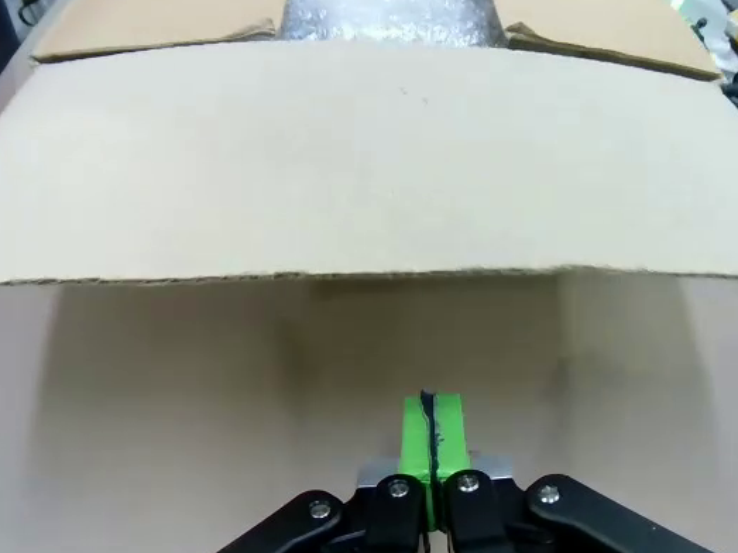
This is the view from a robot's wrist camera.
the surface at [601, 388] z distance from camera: 23.5 centimeters
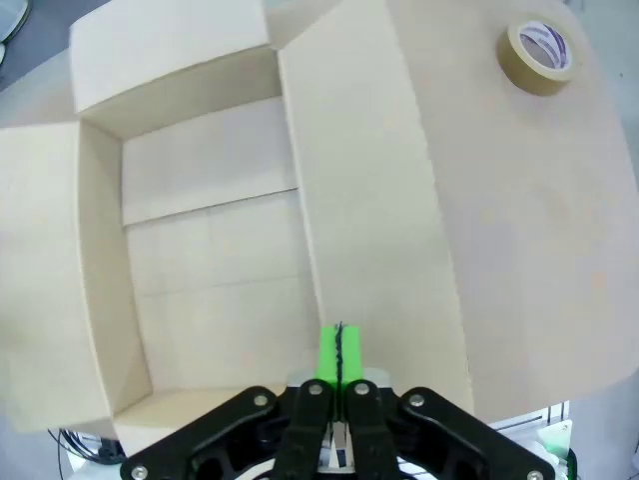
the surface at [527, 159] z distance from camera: 38.0 centimeters
